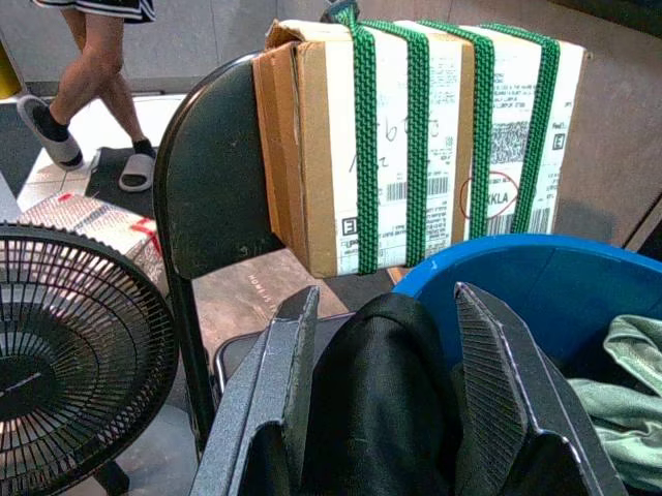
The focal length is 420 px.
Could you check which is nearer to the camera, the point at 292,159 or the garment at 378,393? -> The garment at 378,393.
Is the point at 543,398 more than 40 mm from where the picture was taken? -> Yes.
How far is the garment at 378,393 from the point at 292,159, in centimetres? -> 16 cm.
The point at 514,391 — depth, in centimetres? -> 7 cm.
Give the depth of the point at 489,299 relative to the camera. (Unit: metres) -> 0.10 m.
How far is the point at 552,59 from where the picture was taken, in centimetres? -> 31 cm.
